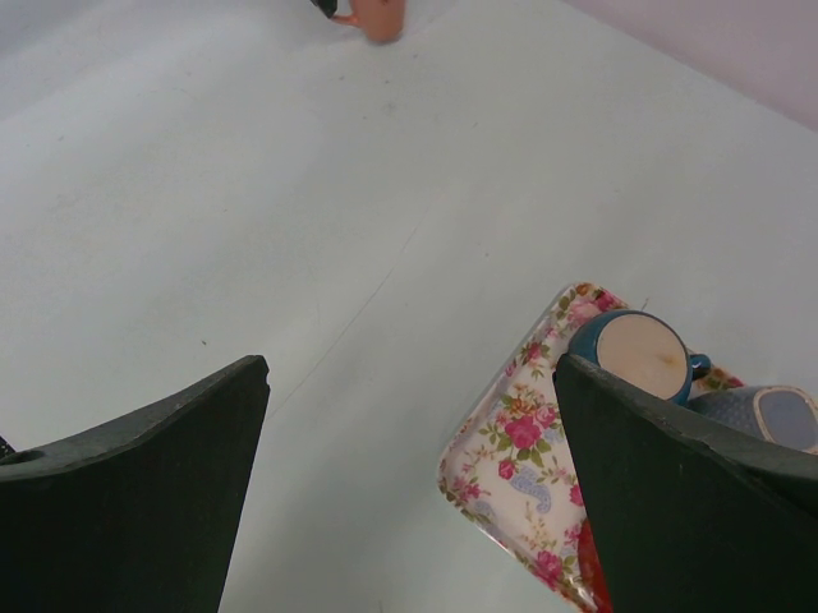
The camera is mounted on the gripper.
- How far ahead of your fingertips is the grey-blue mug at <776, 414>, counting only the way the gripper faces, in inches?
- Roughly 2.2 in.
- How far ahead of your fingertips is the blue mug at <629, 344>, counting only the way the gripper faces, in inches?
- Roughly 4.4 in.
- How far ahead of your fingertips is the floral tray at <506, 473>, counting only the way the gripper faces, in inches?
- Roughly 2.1 in.
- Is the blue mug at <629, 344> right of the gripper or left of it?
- Should be right.
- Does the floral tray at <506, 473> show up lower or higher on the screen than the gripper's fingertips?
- In the image, the floral tray at <506, 473> appears lower than the gripper's fingertips.
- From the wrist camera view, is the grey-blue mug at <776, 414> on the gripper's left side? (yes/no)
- no
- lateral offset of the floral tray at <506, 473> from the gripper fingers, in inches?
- 2.6 in right, approximately.
